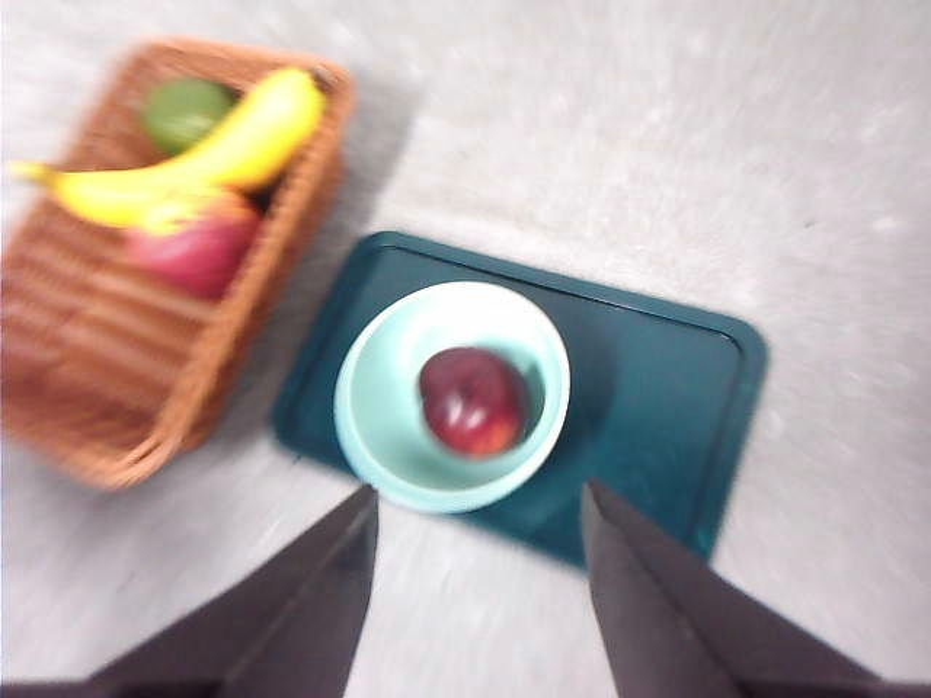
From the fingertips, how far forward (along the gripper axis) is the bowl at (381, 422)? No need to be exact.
Something like 22cm.
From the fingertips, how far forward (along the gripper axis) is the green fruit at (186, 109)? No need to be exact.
Something like 37cm.
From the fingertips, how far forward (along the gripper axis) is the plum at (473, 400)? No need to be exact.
Something like 19cm.
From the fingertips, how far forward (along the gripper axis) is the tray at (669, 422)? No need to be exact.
Something like 22cm.
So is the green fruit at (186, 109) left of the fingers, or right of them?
From what I can see, left.
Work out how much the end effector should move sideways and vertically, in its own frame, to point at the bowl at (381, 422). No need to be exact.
It's 5cm left and 10cm down in the gripper's frame.
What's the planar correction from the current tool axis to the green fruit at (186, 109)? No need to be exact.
Move 19cm left and 6cm up.
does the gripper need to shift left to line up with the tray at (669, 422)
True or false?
False
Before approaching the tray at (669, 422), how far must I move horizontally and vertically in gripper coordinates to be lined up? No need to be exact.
Shift 11cm right and 10cm down.
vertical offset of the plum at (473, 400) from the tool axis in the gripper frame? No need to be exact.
The up/down move of the end effector in its own frame that lines it up with the plum at (473, 400) is 7cm down.
